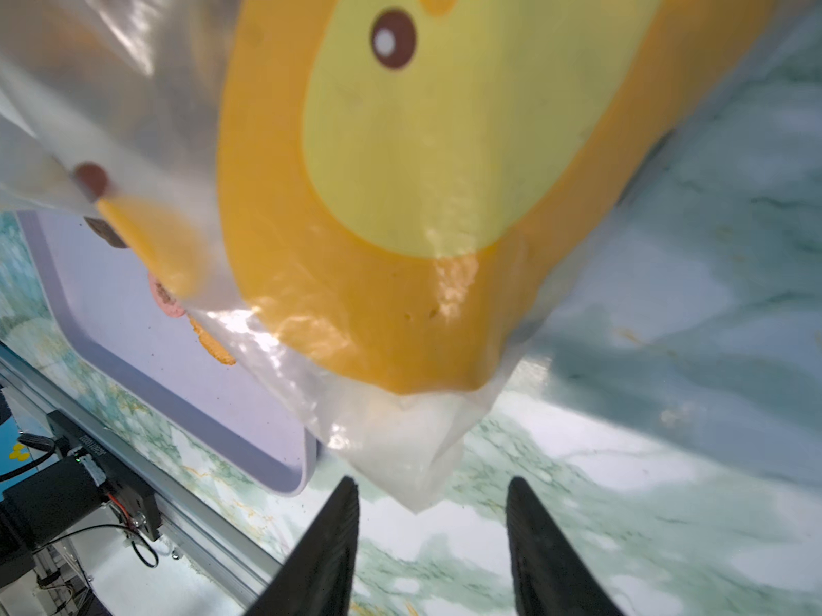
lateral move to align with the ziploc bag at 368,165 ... 0.01 metres to the left
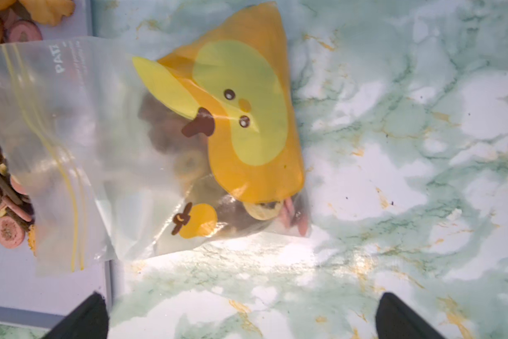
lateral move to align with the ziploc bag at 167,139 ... 0.04 metres to the left
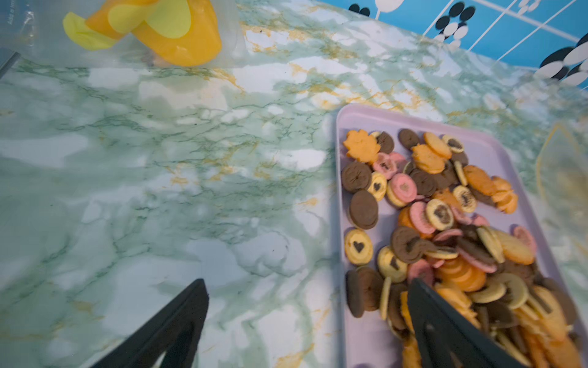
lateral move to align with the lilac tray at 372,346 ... 0.06 metres to the right
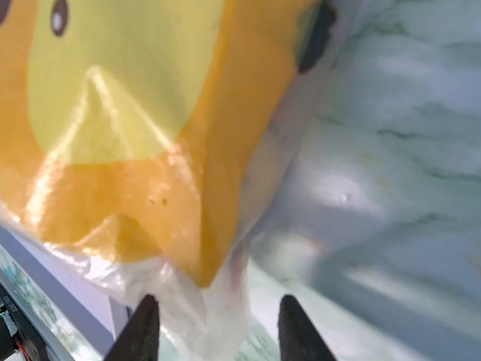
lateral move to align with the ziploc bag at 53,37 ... 0.03 metres to the left
